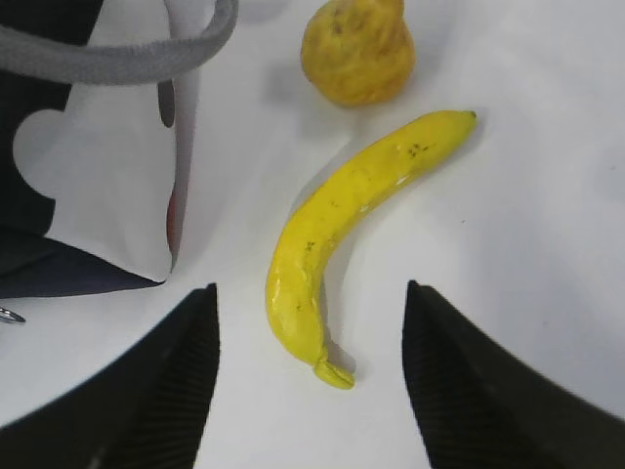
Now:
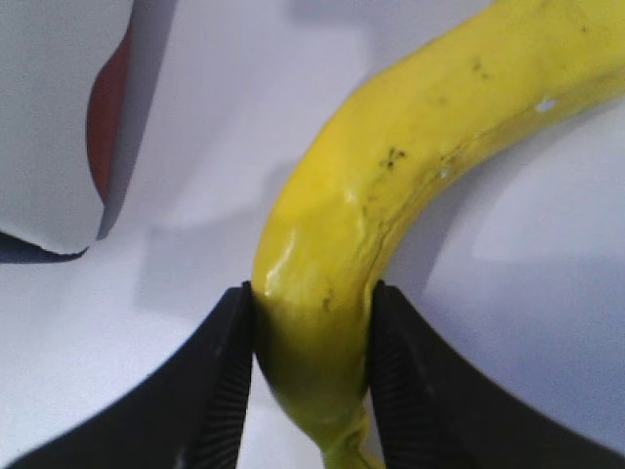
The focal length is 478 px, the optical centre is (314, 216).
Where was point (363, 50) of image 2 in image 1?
[289, 171]
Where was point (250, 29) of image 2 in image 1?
[233, 161]
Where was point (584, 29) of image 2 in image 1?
[369, 179]
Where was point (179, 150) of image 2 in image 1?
[202, 226]
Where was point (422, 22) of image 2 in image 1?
[317, 156]
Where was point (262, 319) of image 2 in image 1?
moved
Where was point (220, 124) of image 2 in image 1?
[221, 211]
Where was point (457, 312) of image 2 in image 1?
[335, 294]
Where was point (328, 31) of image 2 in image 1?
[272, 162]
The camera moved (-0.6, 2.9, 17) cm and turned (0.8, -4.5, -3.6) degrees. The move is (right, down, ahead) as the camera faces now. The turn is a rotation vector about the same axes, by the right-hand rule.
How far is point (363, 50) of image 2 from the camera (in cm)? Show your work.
In image 1: (289, 171)
Lens distortion: small
With the camera's turn undone = (289, 171) rotated by (-0.8, 4.5, 3.6) degrees = (329, 177)
Parallax in y = 177 - 50 = 127 px
Pixels from centre = 177 - 216 = -39 px
Depth = (focal length * move down - pixels from centre * move ahead) / parallax = (478 * 2.9 - (-39) * 17) / 127 = (1386.2 - (-663)) / 127 = 2049.2 / 127 = 16.1 cm
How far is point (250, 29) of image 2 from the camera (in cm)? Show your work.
In image 1: (233, 161)
Lens distortion: small
With the camera's turn undone = (233, 161) rotated by (-0.8, 4.5, 3.6) degrees = (275, 165)
Parallax in y = 165 - 29 = 136 px
Pixels from centre = 165 - 216 = -51 px
Depth = (focal length * move down - pixels from centre * move ahead) / parallax = (478 * 2.9 - (-51) * 17) / 136 = (1386.2 - (-867)) / 136 = 2253.2 / 136 = 16.6 cm
